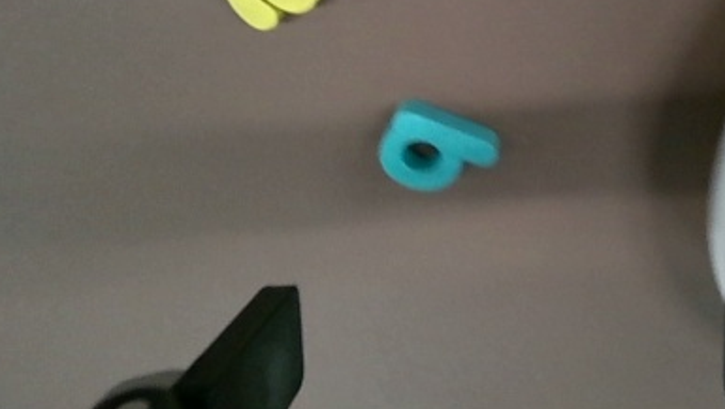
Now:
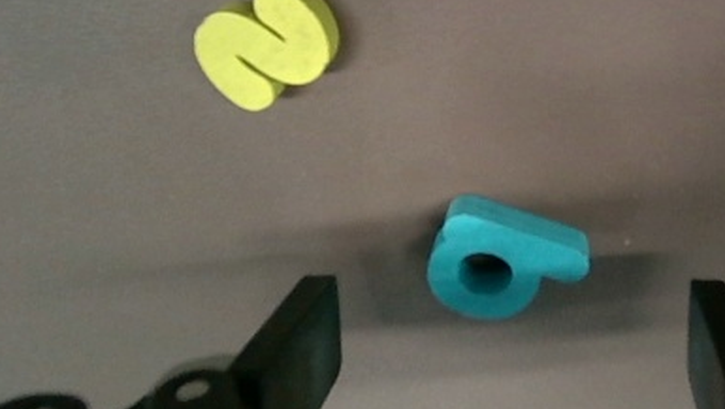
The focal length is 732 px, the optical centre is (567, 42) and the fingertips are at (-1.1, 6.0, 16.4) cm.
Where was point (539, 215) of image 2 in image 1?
[464, 117]
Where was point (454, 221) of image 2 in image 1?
[401, 117]
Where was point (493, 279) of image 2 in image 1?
[428, 159]
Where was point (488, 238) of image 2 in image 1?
[426, 131]
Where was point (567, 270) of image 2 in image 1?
[482, 158]
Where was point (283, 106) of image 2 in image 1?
[283, 28]
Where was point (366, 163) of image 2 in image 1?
[340, 71]
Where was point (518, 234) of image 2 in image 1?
[448, 129]
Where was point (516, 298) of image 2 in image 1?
[444, 176]
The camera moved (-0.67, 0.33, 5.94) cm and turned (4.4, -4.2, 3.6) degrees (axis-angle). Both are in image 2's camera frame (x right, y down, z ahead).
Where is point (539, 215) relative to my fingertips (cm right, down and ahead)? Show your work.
In image 1: (464, 117)
Lens distortion: small
Without the rotation = (464, 117) rotated by (-4.4, 4.2, -3.6) degrees = (524, 178)
Shift in y = 178 - 215 = -37 px
Pixels from centre = 178 - 42 = 136 px
Depth = (focal length × move down - pixels from centre × move ahead) / shift = (732 × 0.33 - 136 × 5.94) / (-37) = (241.56 - 807.84) / (-37) = -566.28 / (-37) = 15.3 cm
Right of the camera = (x - centre x) × depth / focal length = (539 - 567) × 15.3 / 732 = -0.6 cm
Down from the camera = (y - centre y) × depth / focal length = (215 - 42) × 15.3 / 732 = 3.6 cm
From the fingertips = (right, down, depth) - fingertips = (-0.6, 3.6, 15.3) - (-1.1, 6.0, 16.4) = (0.5, -2.4, -1.1) cm
Would closing now pinch that exact spot? no
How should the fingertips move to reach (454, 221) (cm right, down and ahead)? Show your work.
In image 1: (401, 117)
Lens distortion: small
Without the rotation = (401, 117) rotated by (-4.4, 4.2, -3.6) degrees = (462, 182)
Shift in y = 182 - 221 = -39 px
Pixels from centre = 182 - 42 = 140 px
Depth = (focal length × move down - pixels from centre × move ahead) / shift = (732 × 0.33 - 140 × 5.94) / (-39) = (241.56 - 831.6) / (-39) = -590.04 / (-39) = 15.1 cm
Right of the camera = (x - centre x) × depth / focal length = (454 - 567) × 15.1 / 732 = -2.3 cm
Down from the camera = (y - centre y) × depth / focal length = (221 - 42) × 15.1 / 732 = 3.7 cm
From the fingertips = (right, down, depth) - fingertips = (-2.3, 3.7, 15.1) - (-1.1, 6.0, 16.4) = (-1.2, -2.3, -1.3) cm
Would closing now pinch that exact spot? no
